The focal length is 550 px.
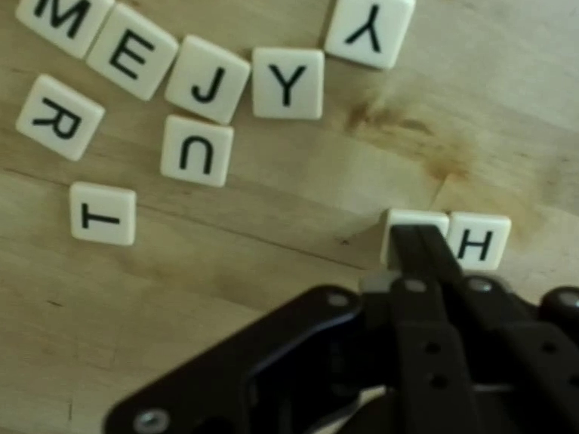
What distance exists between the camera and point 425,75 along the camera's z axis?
0.484 feet

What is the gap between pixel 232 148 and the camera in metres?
0.161

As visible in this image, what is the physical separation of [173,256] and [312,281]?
4.6cm

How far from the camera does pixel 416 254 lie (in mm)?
144

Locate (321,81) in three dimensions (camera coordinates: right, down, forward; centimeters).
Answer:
(0.9, -3.6, 14.6)

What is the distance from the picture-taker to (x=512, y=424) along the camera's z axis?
0.284ft

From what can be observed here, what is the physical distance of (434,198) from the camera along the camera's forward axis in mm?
166

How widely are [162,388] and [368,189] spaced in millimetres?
93

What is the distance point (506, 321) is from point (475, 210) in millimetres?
66

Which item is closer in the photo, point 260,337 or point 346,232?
point 260,337

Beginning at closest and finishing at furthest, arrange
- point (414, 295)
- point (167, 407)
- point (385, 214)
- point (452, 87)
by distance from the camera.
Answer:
1. point (167, 407)
2. point (414, 295)
3. point (452, 87)
4. point (385, 214)

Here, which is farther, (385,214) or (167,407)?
(385,214)

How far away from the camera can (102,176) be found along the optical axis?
0.168 metres

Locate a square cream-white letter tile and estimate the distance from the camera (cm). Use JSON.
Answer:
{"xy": [417, 217], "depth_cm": 16.8}

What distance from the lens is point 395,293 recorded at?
0.123m

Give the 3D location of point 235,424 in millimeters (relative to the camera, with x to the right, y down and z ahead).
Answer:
(-8, 32, 88)

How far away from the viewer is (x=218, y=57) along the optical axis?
0.144 m

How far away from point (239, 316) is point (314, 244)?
3.9 cm
